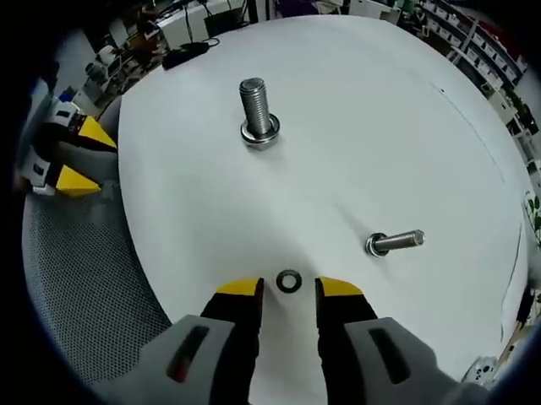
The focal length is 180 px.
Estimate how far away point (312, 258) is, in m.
0.135
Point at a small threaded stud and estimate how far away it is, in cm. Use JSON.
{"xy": [393, 243], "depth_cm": 10.2}
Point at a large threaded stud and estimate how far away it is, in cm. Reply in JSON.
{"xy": [257, 111], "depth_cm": 12.5}
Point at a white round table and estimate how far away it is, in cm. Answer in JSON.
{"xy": [355, 126], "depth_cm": 17.4}
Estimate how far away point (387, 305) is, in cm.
11.8
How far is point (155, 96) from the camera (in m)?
0.220
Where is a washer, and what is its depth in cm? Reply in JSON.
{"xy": [289, 281], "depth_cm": 13.0}
